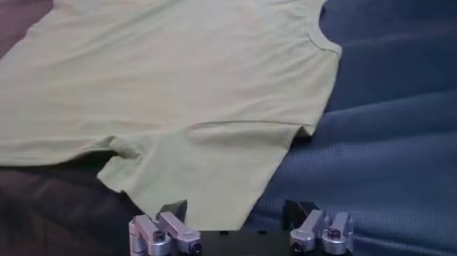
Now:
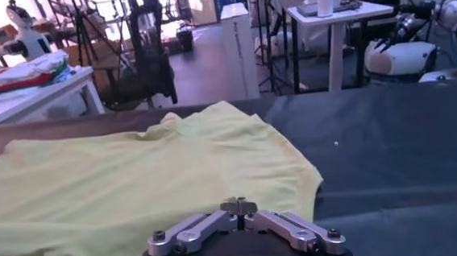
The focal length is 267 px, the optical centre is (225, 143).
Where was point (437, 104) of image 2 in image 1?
out of view
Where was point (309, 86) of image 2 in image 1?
out of view
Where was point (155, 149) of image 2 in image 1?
[181, 15]
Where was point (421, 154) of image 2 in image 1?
[414, 9]
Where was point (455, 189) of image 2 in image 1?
[432, 33]
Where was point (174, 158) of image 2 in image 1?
[200, 21]
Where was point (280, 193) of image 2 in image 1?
[294, 41]
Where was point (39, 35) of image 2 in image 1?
out of view
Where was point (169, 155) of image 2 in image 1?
[196, 19]
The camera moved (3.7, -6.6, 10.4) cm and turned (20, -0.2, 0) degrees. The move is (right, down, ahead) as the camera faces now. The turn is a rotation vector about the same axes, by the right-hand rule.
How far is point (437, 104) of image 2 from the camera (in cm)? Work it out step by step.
In image 1: out of view, so can't triangulate
Depth by eye ≈ 41.5 cm
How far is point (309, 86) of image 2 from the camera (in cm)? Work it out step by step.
In image 1: out of view, so can't triangulate
Depth by eye ≈ 256.5 cm
